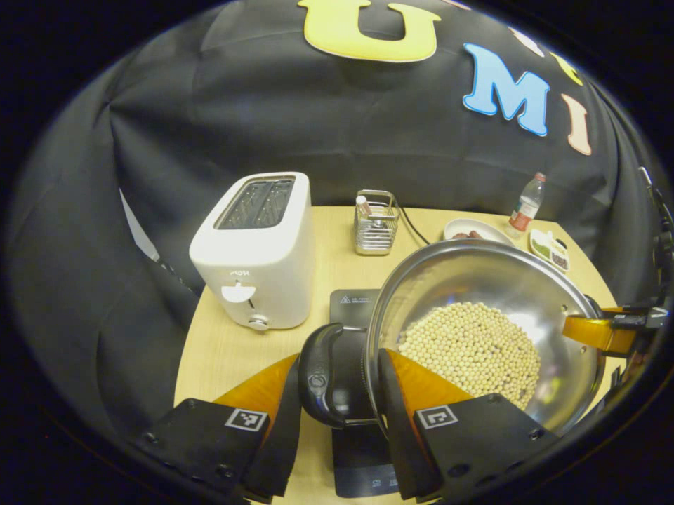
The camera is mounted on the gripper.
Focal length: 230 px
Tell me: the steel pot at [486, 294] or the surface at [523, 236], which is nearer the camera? steel pot at [486, 294]
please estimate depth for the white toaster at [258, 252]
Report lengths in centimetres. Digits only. 21.7
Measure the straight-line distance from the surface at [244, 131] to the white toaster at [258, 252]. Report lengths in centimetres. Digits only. 38.3
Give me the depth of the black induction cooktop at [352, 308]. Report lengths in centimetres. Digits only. 29.9
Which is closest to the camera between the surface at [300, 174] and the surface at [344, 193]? surface at [300, 174]
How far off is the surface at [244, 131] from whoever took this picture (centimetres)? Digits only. 40.4
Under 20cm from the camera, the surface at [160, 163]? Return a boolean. false
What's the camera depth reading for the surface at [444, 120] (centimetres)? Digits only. 42.5
